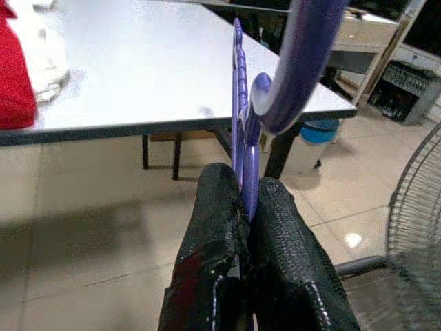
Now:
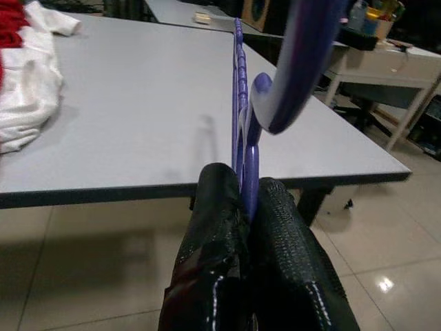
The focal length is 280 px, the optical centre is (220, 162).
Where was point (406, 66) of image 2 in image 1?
[362, 32]
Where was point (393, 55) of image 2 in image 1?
[349, 22]
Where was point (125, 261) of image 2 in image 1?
[117, 229]
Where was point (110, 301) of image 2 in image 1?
[108, 264]
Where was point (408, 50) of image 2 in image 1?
[363, 17]
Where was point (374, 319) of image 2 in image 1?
[342, 256]
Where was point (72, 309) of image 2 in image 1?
[72, 274]
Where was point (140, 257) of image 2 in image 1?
[131, 225]
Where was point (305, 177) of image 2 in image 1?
hidden
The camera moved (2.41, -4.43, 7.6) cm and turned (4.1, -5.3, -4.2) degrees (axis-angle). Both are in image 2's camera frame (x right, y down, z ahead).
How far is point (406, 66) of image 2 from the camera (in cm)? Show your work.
Match in image 1: (362, 32)
Lens distortion: small
Without the rotation = (362, 32) rotated by (-4.1, 5.3, 4.2) degrees = (400, 61)
Parallax in x = 400 - 406 = -6 px, too small to triangulate
Estimated depth: about 110.4 cm
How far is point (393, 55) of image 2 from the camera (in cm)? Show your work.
Match in image 1: (349, 22)
Lens distortion: small
Without the rotation = (349, 22) rotated by (-4.1, 5.3, 4.2) degrees = (387, 51)
Parallax in x = 387 - 393 = -6 px, too small to triangulate
Estimated depth: about 105.6 cm
